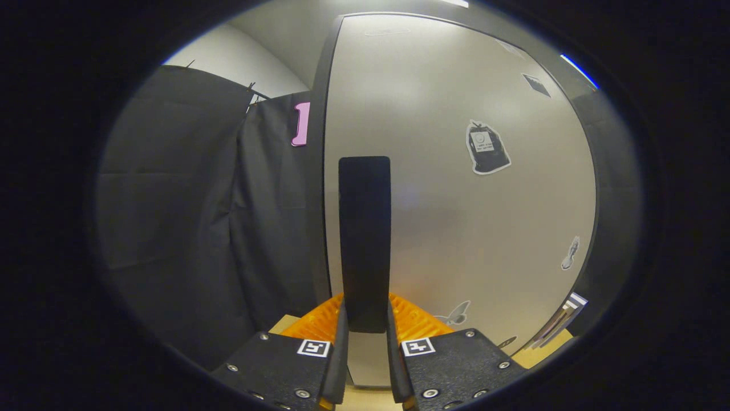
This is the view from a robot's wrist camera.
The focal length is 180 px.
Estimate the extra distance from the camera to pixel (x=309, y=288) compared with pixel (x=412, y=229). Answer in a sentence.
From the camera, pixel (x=309, y=288) is more distant than pixel (x=412, y=229) by 60.1 cm.
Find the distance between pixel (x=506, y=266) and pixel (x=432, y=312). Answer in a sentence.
A string stretched from pixel (x=506, y=266) to pixel (x=432, y=312) would measure 8.6 cm.
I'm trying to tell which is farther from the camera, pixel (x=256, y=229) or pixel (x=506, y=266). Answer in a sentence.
From the camera's viewpoint, the farther of pixel (x=256, y=229) and pixel (x=506, y=266) is pixel (x=256, y=229).
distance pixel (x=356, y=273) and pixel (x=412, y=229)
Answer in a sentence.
Pixel (x=356, y=273) and pixel (x=412, y=229) sit about 5.7 cm from each other.
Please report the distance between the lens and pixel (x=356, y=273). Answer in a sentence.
The distance between the camera and pixel (x=356, y=273) comes out to 10.6 cm.
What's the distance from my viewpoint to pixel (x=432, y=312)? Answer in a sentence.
The picture puts pixel (x=432, y=312) at a depth of 13.5 cm.
